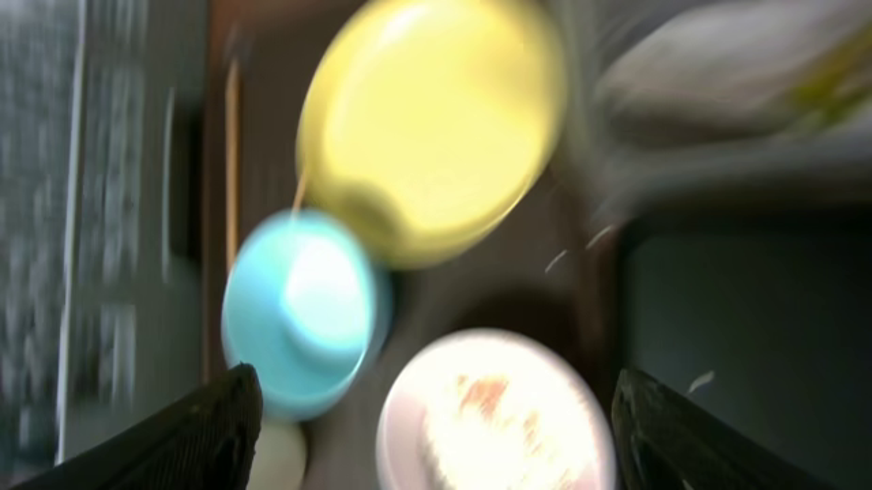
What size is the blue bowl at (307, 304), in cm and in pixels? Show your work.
True size ≈ 11.7 cm
Edges: (245, 241), (352, 379)
Apparent size = sqrt((352 - 245)^2 + (379 - 241)^2) = 175 px
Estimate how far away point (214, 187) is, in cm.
38.0
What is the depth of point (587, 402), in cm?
23.3
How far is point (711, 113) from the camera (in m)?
0.228
